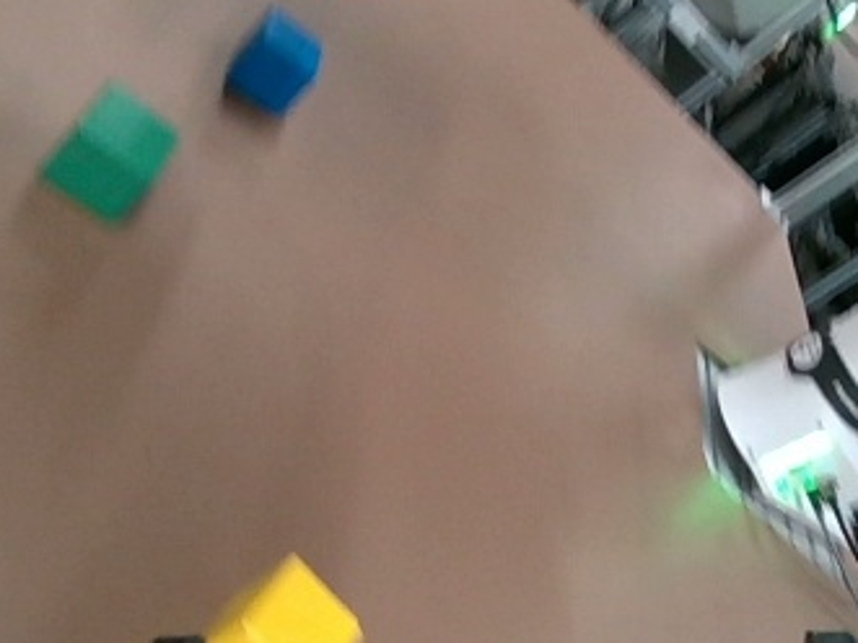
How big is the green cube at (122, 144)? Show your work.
Real size ≈ 6.8 cm
Opposite edges: (79, 202), (149, 109)
Size in the image = √((149 - 79)² + (202 - 109)²) = 116 px
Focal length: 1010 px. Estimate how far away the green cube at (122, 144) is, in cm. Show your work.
Distance = focal length · real size / size in the image = 1010 · 6.8 / 116 = 59.2 cm
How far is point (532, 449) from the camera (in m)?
0.785
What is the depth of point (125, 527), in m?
0.491
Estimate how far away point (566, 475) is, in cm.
79.8
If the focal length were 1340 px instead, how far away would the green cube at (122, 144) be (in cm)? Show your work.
Distance = focal length · real size / size in the image = 1340 · 6.8 / 116 = 78.6 cm
